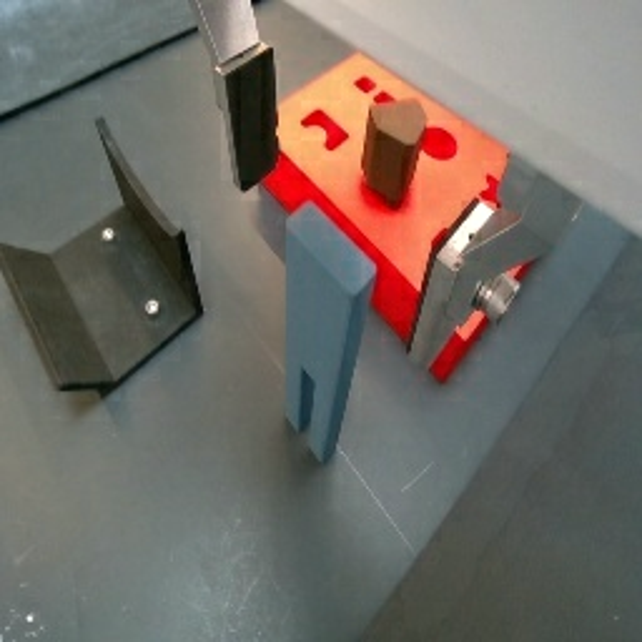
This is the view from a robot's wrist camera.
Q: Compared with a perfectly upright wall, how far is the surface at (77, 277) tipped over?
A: Approximately 90 degrees.
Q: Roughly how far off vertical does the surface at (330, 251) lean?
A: Approximately 85 degrees.
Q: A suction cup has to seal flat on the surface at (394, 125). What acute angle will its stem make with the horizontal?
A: Approximately 88 degrees.
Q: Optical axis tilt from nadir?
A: Approximately 33 degrees.
